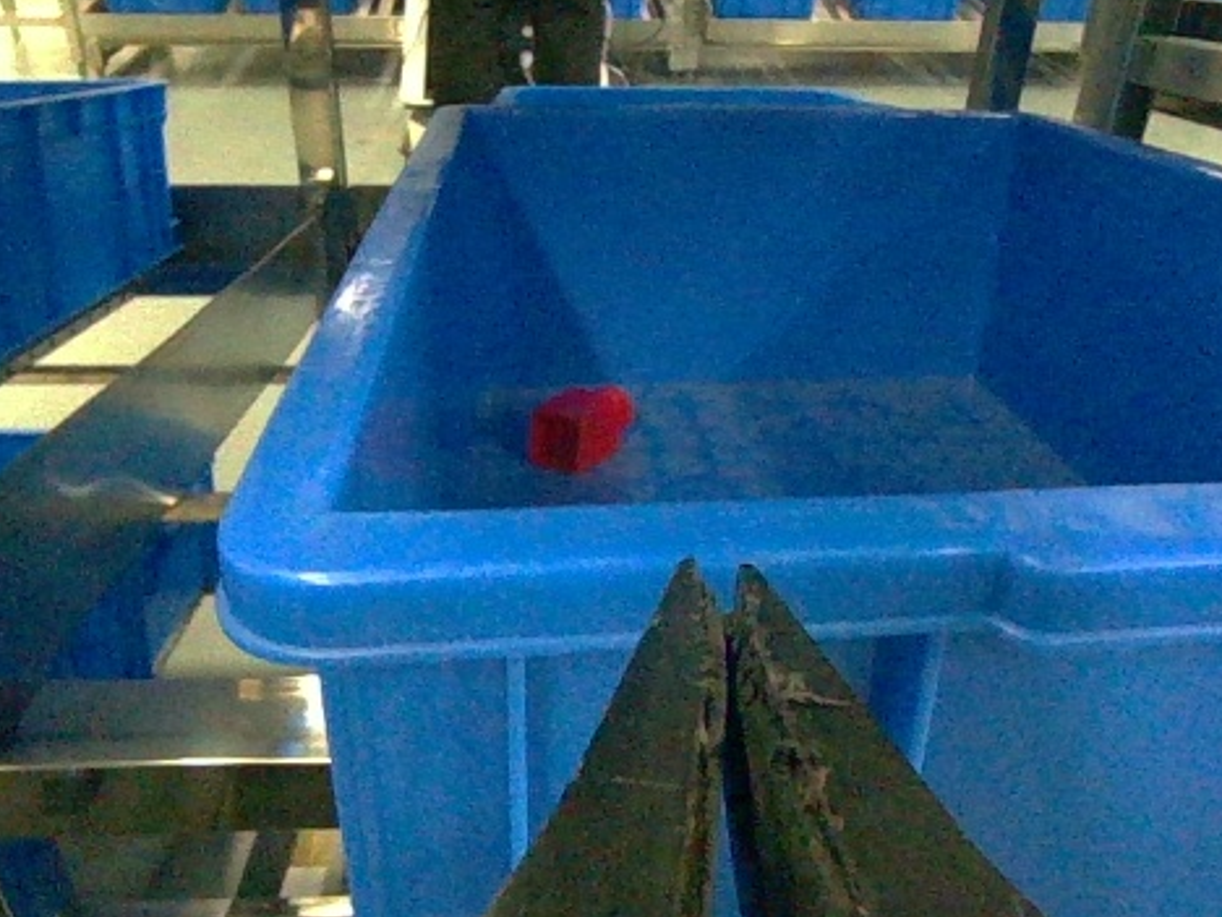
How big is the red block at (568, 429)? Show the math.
Real size ~ 5.2 cm
Edges: (531, 429), (625, 429)
Apparent size = 625 - 531 = 94 px
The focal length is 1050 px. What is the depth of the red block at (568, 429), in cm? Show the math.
Depth = focal length * real size / apparent size = 1050 * 5.2 / 94 = 58.1 cm
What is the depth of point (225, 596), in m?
0.16
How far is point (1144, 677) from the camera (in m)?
0.18
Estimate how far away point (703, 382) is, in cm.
65.6
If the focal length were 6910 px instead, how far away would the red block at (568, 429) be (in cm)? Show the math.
Depth = focal length * real size / apparent size = 6910 * 5.2 / 94 = 382.3 cm
